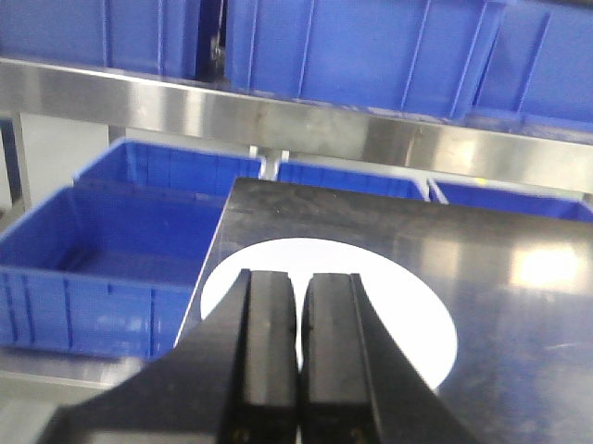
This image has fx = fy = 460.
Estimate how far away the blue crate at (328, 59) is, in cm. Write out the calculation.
Actual size ≈ 33.0 cm
Edges: (227, 59), (486, 59)
Apparent size = 486 − 227 = 259 px
Distance = focal length × actual size / apparent size = 460 × 33.0 / 259 = 58.6 cm
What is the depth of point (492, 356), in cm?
34.5
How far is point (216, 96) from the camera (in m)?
0.53
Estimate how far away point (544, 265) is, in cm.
48.4
